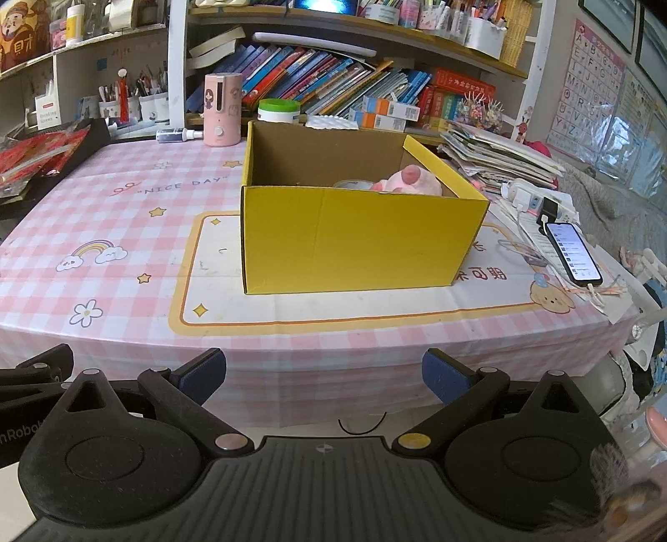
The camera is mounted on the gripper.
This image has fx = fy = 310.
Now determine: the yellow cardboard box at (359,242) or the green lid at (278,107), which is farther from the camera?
the green lid
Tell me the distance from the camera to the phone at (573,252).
44.0 centimeters
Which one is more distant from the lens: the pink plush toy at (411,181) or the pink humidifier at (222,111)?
the pink humidifier
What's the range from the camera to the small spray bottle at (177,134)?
61.9 centimeters
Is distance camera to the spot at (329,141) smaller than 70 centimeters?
yes
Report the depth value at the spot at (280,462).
5.1 centimeters
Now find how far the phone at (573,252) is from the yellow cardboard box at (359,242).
46.4 centimeters
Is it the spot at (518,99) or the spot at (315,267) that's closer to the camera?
the spot at (315,267)
